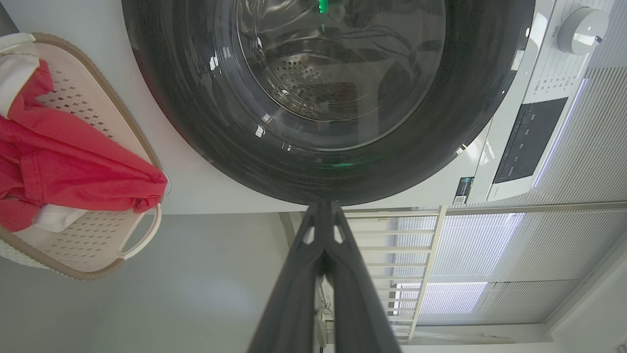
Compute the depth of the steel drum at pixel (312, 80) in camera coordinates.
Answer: It's about 39.3 cm away.
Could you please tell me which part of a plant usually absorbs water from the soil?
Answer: The roots
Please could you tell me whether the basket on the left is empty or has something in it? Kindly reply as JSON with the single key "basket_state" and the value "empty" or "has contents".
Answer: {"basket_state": "has contents"}
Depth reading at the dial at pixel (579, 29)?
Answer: 28.8 cm, roughly.
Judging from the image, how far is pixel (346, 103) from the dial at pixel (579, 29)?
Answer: 30.9 cm or so.
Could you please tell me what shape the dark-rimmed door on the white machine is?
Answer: Round
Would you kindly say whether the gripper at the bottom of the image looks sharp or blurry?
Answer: Somewhat blurry
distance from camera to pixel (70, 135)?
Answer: Approximately 33.3 cm.
